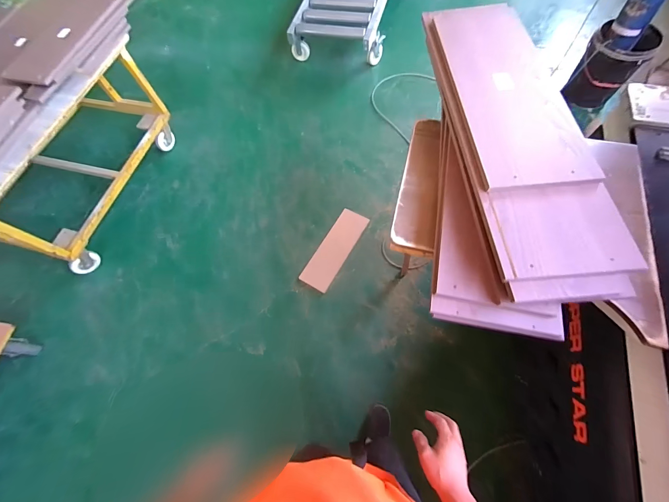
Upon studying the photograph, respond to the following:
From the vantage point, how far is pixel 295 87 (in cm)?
226.0

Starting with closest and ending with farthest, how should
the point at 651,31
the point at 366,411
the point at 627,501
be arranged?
the point at 627,501
the point at 366,411
the point at 651,31

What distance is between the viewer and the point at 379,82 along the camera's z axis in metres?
2.309

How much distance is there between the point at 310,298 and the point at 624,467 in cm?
122.2

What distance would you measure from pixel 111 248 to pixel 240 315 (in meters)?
0.888

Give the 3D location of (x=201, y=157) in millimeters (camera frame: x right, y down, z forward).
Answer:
(-912, -643, 2032)

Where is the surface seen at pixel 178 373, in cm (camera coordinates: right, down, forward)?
(-79.2, 62.3, 150.4)

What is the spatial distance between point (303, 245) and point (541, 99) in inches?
48.42

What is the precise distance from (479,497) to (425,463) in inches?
38.10

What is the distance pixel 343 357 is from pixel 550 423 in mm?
811

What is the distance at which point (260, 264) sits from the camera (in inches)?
65.56

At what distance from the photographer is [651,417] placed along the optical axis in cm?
69.6

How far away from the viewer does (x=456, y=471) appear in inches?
19.64

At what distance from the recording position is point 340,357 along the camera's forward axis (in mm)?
1434

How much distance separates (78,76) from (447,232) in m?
1.717

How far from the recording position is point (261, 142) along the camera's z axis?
206.6cm

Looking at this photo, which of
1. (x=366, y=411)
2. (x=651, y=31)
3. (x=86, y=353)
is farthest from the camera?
(x=651, y=31)

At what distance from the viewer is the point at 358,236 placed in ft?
5.709

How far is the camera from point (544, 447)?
0.964 metres

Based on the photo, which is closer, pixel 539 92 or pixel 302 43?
pixel 539 92

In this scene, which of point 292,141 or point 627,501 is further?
point 292,141

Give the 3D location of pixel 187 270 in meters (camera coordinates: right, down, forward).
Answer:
(-0.830, 0.111, 1.674)

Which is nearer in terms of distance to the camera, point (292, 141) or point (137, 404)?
point (137, 404)
